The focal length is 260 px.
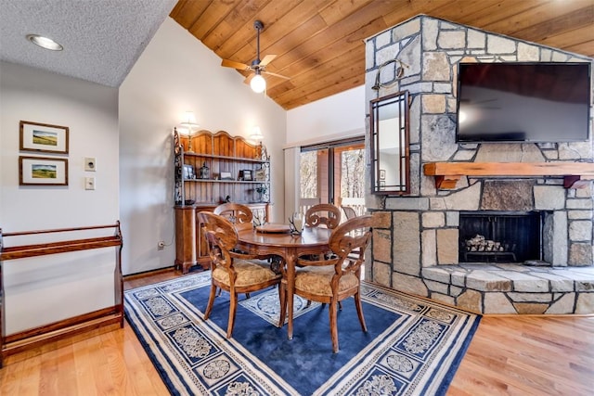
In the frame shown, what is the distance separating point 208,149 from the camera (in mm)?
4266

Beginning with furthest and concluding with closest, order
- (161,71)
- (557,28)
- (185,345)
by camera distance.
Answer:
(161,71) → (557,28) → (185,345)

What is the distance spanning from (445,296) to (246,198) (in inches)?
134

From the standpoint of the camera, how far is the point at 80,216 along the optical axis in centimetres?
229

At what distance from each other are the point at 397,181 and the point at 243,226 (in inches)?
72.4

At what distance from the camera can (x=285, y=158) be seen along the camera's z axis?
549cm

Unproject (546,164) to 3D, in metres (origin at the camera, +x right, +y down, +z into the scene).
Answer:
(2.46, -0.33, 2.56)

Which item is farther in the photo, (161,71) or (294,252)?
(161,71)

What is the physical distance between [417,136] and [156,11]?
2580mm

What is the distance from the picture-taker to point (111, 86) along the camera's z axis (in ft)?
7.95

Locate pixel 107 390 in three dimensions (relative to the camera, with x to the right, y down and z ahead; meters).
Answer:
(-1.11, 1.12, 1.51)

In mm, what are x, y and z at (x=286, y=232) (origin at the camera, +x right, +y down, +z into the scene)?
(-101, 324, 2455)

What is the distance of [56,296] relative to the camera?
220cm

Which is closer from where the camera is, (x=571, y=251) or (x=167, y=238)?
(x=571, y=251)

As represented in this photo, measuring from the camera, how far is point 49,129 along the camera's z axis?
83.9 inches

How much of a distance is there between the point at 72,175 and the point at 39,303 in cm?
108

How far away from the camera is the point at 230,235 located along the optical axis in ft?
6.34

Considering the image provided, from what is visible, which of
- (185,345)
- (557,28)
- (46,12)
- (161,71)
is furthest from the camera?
(161,71)

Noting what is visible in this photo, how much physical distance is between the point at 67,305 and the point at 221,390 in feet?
5.71

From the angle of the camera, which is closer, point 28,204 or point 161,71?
point 28,204

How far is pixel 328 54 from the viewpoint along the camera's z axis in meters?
3.80

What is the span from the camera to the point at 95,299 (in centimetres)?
239

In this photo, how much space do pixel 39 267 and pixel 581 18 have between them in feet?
17.5
